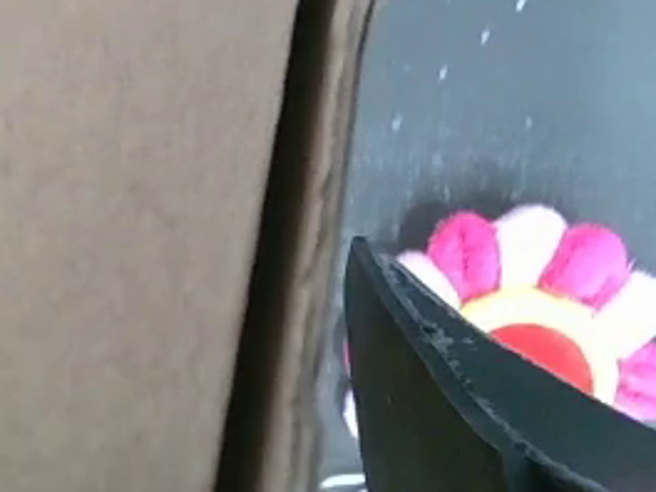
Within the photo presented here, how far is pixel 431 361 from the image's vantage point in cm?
10.1

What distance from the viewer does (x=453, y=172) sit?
227 millimetres

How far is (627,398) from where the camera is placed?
21.9cm

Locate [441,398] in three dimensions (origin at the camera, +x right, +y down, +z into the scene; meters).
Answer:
(0.010, 0.014, 0.093)

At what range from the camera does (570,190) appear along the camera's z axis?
0.756 feet

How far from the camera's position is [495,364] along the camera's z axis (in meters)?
0.10

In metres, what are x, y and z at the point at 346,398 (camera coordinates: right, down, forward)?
(0.004, 0.034, 0.225)

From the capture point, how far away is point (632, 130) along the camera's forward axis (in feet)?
0.76

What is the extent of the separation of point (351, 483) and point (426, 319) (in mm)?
124

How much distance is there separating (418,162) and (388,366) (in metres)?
0.12

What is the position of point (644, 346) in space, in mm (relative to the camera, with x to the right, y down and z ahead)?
(67, 21, 219)

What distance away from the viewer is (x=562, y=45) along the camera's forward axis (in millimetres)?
227

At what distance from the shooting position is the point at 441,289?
21.1cm

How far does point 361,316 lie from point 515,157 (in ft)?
0.35

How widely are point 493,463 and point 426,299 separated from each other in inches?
1.88

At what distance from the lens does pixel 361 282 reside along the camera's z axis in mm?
135
